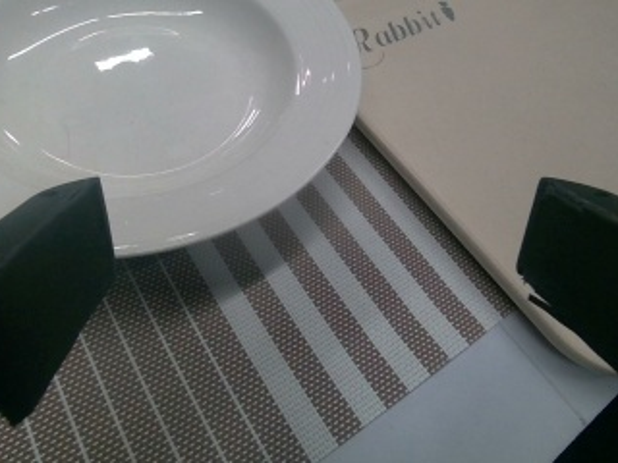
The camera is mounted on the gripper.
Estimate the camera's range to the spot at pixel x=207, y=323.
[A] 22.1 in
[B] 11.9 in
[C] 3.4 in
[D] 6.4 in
D
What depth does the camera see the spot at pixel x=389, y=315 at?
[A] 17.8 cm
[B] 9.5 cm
A
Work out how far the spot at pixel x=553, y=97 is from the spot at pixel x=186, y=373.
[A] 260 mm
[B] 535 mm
A
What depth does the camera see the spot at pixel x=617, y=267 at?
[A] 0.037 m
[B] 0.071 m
B
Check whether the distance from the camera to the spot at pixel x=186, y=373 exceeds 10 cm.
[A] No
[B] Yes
B
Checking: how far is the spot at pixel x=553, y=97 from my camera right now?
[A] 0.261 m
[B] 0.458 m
A
